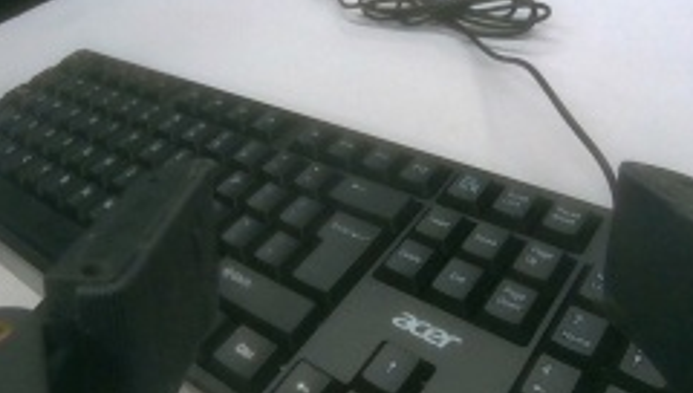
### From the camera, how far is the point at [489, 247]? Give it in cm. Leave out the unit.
21.4

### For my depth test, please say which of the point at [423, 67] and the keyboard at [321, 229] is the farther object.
point at [423, 67]

